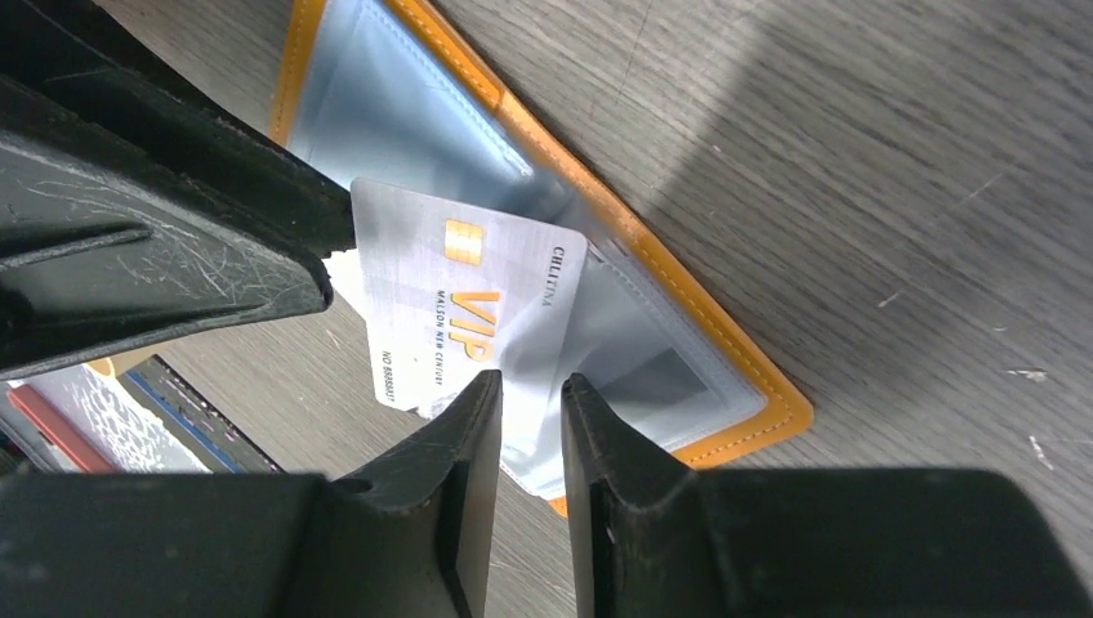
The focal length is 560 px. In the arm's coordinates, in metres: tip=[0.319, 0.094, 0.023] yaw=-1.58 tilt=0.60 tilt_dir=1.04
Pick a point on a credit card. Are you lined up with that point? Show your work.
Credit card: pixel (472, 269)
Going straight down, the gripper lands at: (538, 373)
Offset right in the picture: about -0.015 m
Offset up in the picture: about 0.031 m
Picture right, in the arm's axes = (cos(yaw), sin(yaw)) = (cos(-1.58), sin(-1.58)) = (-0.009, -1.000)
Picture up, in the arm's axes = (-sin(yaw), cos(yaw)) = (1.000, -0.009)
Move = offset right * picture right + offset up * picture up = -0.015 * (-0.009, -1.000) + 0.031 * (1.000, -0.009) = (0.031, 0.015) m
New position = tip + move = (0.319, 0.094) + (0.031, 0.015) = (0.350, 0.109) m
Distance to move = sqrt(0.031^2 + 0.015^2) = 0.034 m
Lined up (within 0.02 m)? 0.034 >= 0.02, so no
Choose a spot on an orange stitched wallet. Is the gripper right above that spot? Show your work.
Orange stitched wallet: pixel (396, 110)
Going straight down, the gripper lands at: (538, 373)
Offset right in the picture: about -0.045 m
Offset up in the picture: about 0.064 m
Picture right, in the arm's axes = (cos(yaw), sin(yaw)) = (cos(-1.58), sin(-1.58)) = (-0.009, -1.000)
Picture up, in the arm's axes = (-sin(yaw), cos(yaw)) = (1.000, -0.009)
Move = offset right * picture right + offset up * picture up = -0.045 * (-0.009, -1.000) + 0.064 * (1.000, -0.009) = (0.064, 0.044) m
New position = tip + move = (0.319, 0.094) + (0.064, 0.044) = (0.383, 0.138) m
Distance to move = sqrt(0.064^2 + 0.044^2) = 0.078 m
Lined up (within 0.02 m)? 0.078 >= 0.02, so no
